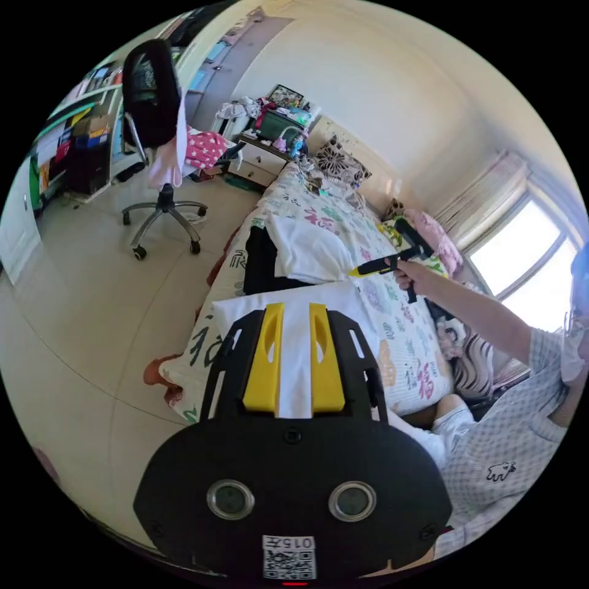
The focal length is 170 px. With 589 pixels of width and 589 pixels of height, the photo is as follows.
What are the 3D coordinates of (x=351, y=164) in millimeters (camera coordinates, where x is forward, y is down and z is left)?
(1689, -1688, -655)

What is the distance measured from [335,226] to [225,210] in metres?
0.991

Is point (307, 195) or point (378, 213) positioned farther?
point (378, 213)

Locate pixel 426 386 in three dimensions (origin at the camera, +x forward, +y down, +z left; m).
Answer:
(0.684, 0.444, -0.662)

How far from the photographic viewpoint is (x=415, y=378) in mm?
657

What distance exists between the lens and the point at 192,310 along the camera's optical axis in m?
0.818

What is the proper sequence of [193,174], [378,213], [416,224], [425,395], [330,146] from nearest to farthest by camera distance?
[425,395], [193,174], [330,146], [416,224], [378,213]

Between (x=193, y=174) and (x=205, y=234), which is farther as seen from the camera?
(x=193, y=174)

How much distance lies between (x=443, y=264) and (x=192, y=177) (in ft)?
9.735

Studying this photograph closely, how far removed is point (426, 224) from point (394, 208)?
0.626 metres

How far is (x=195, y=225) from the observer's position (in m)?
1.087

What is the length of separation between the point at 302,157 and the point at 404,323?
1952 mm

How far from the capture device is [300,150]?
1.599 metres

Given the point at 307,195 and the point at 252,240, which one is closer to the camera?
the point at 252,240

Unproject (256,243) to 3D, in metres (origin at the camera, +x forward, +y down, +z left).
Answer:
(0.510, -0.177, 0.131)

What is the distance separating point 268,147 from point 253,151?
172mm

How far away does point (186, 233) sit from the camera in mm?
1016

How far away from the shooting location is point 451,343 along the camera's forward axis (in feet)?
3.555

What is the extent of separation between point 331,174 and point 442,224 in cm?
185.1

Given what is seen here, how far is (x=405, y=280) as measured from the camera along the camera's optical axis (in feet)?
1.593

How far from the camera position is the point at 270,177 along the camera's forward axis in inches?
63.74

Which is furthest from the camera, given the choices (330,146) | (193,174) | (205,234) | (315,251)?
(330,146)

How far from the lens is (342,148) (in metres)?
1.652
